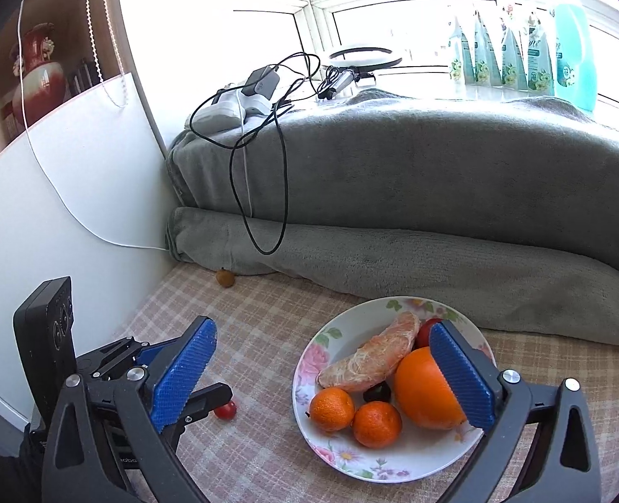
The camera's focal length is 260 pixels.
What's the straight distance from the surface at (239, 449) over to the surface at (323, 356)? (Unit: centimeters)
13.3
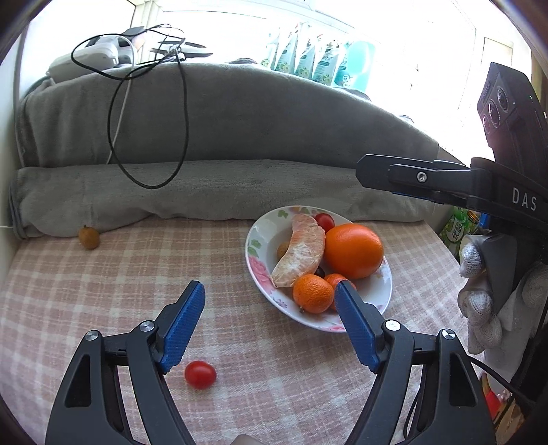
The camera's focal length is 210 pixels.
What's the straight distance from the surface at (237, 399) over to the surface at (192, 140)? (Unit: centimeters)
28.5
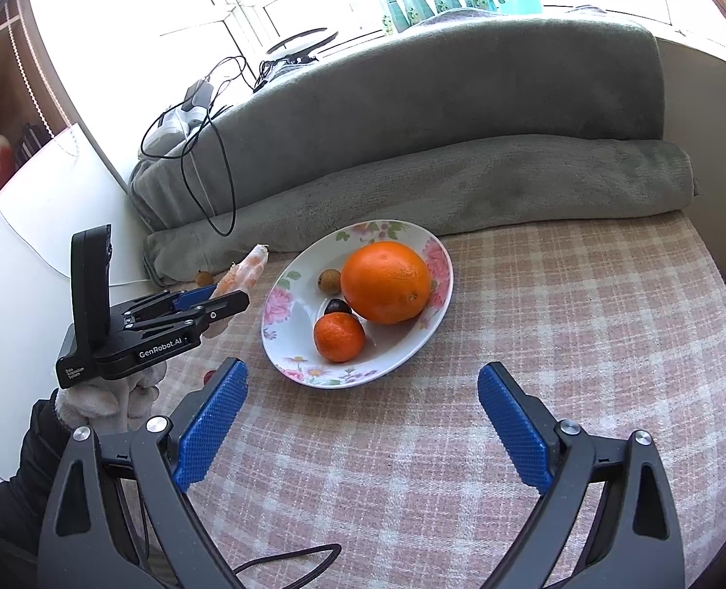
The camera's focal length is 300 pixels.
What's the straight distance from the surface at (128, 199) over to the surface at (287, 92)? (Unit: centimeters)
42.5
